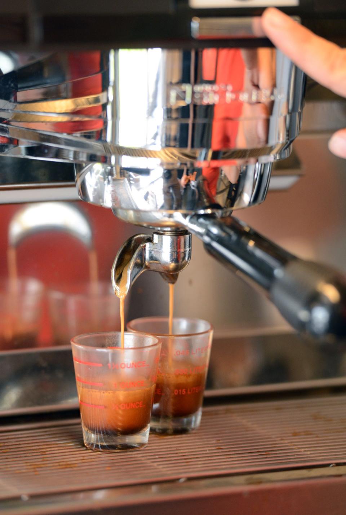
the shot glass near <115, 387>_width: 4.2 cm
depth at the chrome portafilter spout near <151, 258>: 52.5 cm
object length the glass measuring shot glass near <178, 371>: 6.5 cm
